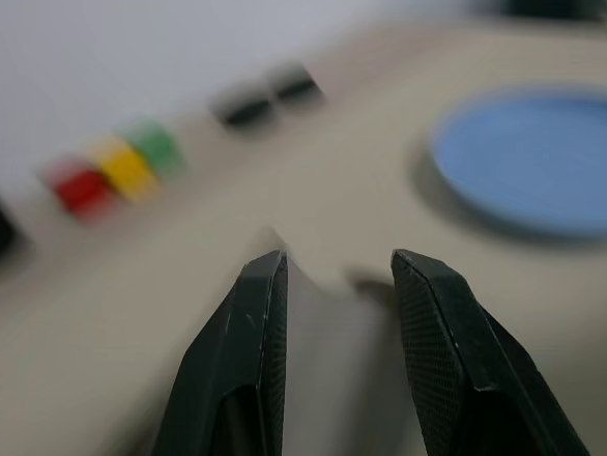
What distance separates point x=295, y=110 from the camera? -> about 53.7 centimetres
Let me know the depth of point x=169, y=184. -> about 45.5 centimetres
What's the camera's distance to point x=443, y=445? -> about 6.6 centimetres
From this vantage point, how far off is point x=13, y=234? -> about 40.0 centimetres
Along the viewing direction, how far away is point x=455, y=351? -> about 6.3 centimetres
